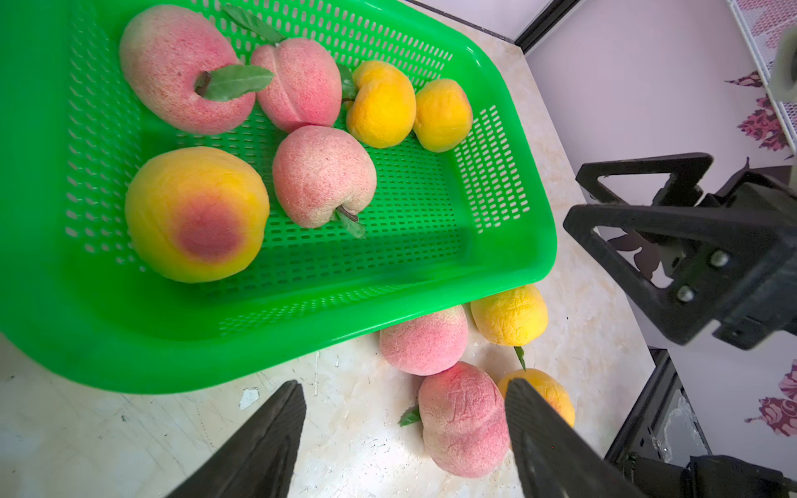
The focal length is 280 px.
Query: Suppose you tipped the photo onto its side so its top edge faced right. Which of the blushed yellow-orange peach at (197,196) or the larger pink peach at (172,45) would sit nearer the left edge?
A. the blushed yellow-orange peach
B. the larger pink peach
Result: A.
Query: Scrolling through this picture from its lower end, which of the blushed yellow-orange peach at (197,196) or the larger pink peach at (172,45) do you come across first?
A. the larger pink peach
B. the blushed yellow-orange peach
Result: B.
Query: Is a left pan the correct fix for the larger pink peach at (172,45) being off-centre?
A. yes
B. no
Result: A.
